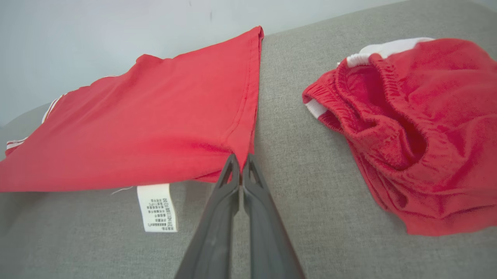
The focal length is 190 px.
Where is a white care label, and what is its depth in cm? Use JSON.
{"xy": [157, 208], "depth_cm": 11.6}
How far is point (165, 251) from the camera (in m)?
0.15
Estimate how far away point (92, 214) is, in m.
0.19
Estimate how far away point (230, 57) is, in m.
0.27
